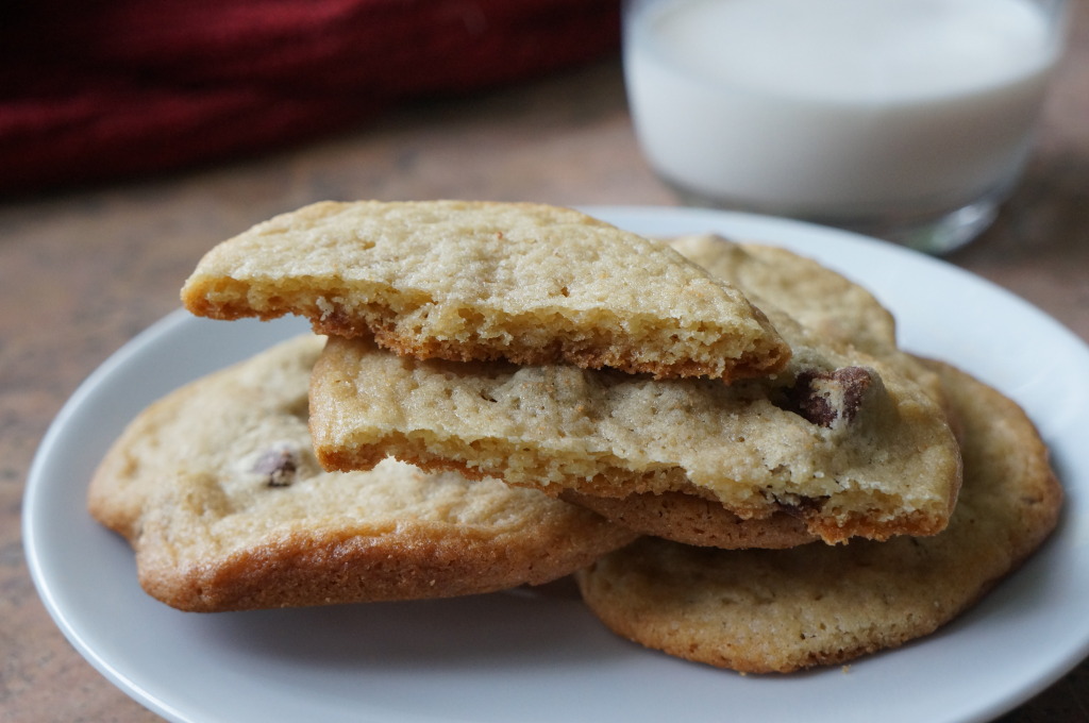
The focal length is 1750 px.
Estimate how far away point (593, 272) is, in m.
0.21
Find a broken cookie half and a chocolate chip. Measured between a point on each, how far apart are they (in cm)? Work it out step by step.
Broken cookie half: at (650, 438), depth ≈ 20.3 cm
Chocolate chip: at (828, 394), depth ≈ 20.8 cm
Gap across the image ≈ 2.2 cm
Depth gap = 20.8 - 20.3 = 0.5 cm
Distance = sqrt(gap across the image^2 + depth gap^2) = sqrt(2.2^2 + 0.5^2) = 2.3 cm
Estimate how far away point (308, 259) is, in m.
0.21
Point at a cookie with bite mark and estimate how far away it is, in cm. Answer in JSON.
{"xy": [487, 287], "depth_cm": 20.7}
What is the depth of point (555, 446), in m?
0.20
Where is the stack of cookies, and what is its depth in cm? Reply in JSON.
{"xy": [573, 437], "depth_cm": 20.2}
